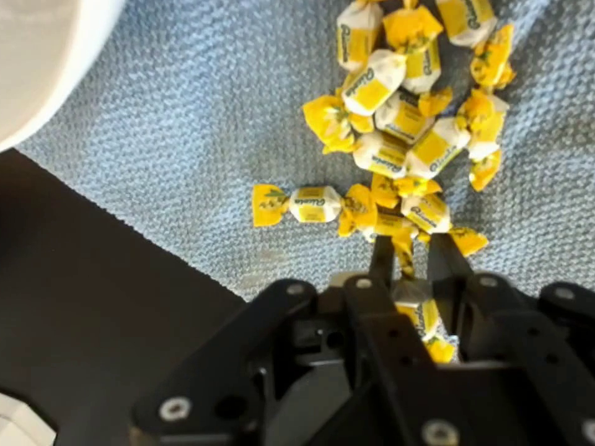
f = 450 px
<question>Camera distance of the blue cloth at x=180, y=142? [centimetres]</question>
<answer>I'd say 22.0 cm.</answer>
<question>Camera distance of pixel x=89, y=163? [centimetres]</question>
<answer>I'd say 23.4 cm.</answer>
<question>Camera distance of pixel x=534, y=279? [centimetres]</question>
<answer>I'd say 22.4 cm.</answer>
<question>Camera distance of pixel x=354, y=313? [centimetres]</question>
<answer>I'd say 10.9 cm.</answer>
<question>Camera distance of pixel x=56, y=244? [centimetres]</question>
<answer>I'd say 28.3 cm.</answer>
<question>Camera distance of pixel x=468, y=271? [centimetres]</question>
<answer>I'd say 13.4 cm.</answer>
